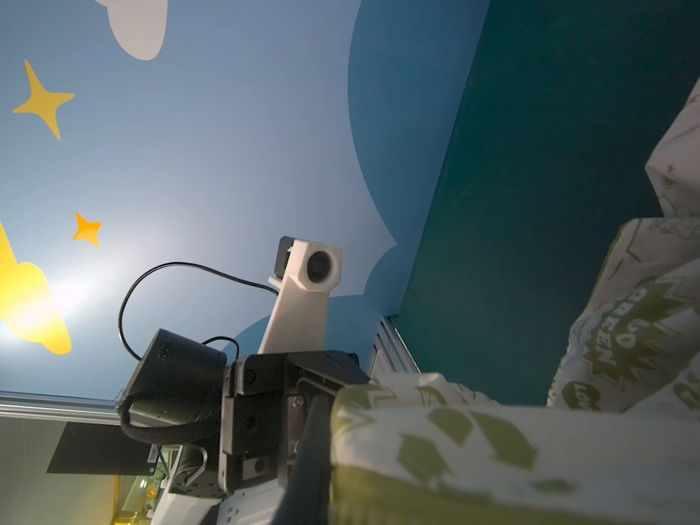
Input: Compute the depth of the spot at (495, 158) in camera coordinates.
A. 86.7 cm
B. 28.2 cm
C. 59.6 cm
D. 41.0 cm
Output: D
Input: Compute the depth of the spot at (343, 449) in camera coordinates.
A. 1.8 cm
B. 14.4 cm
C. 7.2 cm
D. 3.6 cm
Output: C
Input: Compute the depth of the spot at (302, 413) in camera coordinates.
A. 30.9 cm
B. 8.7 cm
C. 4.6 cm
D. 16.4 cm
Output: D
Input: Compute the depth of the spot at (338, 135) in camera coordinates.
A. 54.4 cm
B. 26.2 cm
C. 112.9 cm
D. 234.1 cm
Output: A
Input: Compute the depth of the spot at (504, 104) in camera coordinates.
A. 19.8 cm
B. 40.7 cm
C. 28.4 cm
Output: B
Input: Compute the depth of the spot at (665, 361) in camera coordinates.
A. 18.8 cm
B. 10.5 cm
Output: A
